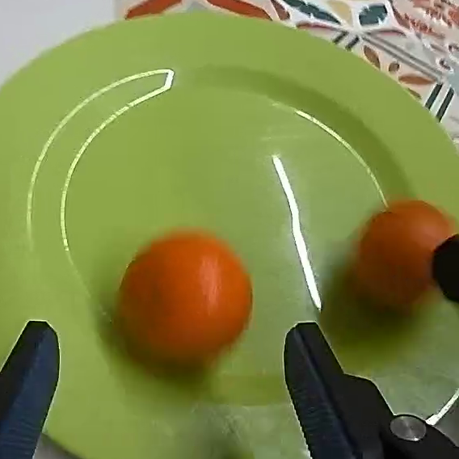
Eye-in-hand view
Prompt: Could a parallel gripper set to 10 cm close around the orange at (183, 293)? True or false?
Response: true

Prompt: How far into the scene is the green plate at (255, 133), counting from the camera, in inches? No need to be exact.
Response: 9

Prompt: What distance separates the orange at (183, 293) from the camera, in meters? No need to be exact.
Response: 0.14

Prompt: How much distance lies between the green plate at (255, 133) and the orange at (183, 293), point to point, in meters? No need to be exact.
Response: 0.10

